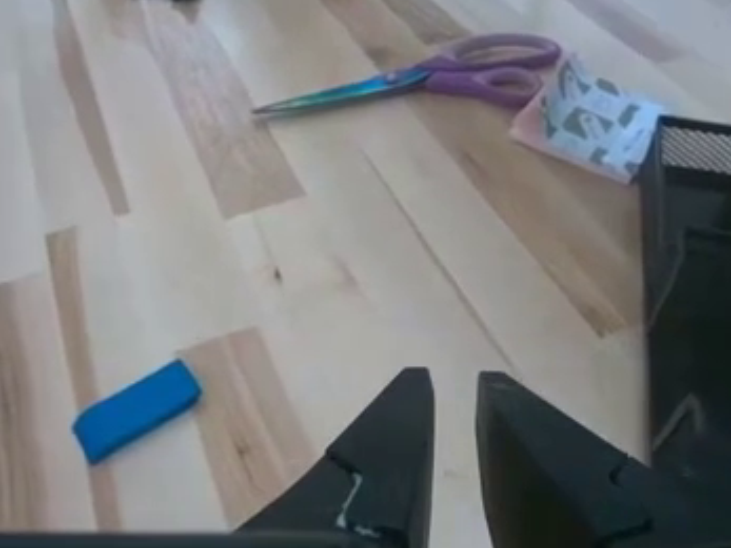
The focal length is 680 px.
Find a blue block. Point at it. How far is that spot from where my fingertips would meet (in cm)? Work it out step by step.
Where the fingertips would meet: pixel (457, 395), depth ≈ 10.9 cm
Blue block: pixel (161, 397), depth ≈ 28.0 cm
Ahead = object depth − fingertip depth = 28.0 − 10.9 = 17.1 cm
Right of the fingertips ≈ -10.5 cm
Down from the fingertips ≈ 3.0 cm
Total distance = √(ahead² + right² + down²) = √(17.1² + (-10.5)² + 3.0²) = 20.3 cm
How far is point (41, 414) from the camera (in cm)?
28.0
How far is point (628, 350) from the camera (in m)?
0.306
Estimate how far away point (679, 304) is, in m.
0.299
